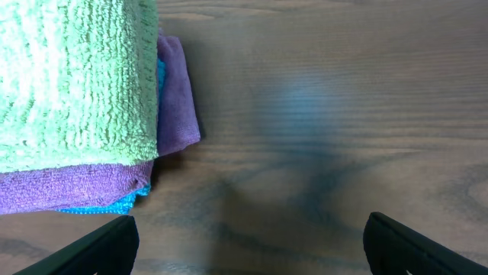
| the purple cloth located at (177, 125) side relative to gripper (left/right) | Left. |
| gripper advance needed to reach the purple cloth located at (177, 125) | 4.3 inches. |
